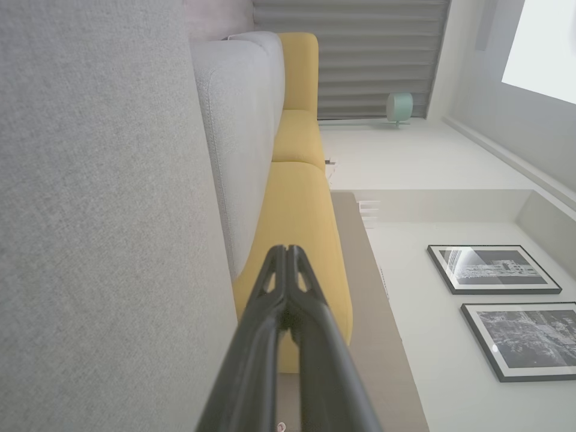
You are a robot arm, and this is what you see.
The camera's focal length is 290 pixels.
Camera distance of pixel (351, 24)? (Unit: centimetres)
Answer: About 326 centimetres.
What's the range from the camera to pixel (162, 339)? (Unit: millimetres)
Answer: Somewhere near 255 millimetres.
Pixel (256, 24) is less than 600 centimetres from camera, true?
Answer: yes
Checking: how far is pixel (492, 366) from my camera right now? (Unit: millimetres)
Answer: 1246 millimetres or so.
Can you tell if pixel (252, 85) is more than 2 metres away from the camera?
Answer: no
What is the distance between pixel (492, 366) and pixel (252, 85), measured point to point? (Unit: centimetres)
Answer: 150 centimetres
